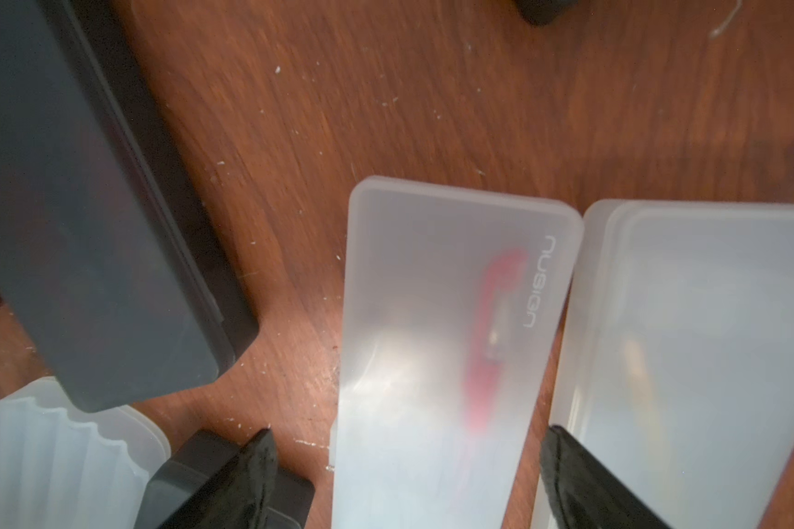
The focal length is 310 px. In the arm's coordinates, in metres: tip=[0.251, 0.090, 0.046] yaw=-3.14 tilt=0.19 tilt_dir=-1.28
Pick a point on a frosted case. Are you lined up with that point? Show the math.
Frosted case: pixel (422, 357)
Where the gripper would land: (419, 369)
Error right in the picture ≈ 0.001 m
Error up in the picture ≈ 0.012 m
Picture right, in the arm's axes = (cos(yaw), sin(yaw)) = (cos(-3.14), sin(-3.14)) = (-1.000, -0.002)
Picture up, in the arm's axes = (-sin(yaw), cos(yaw)) = (0.002, -1.000)
Move = error right · picture right + error up · picture up = 0.001 · (-1.000, -0.002) + 0.012 · (0.002, -1.000) = (-0.001, -0.012) m
Goal = tip + move = (0.251, 0.090) + (-0.001, -0.012) = (0.250, 0.078) m
Distance to move = √((-0.001)² + (-0.012)²) = 0.012 m
Lined up (within 0.02 m)? 0.012 < 0.02, so yes
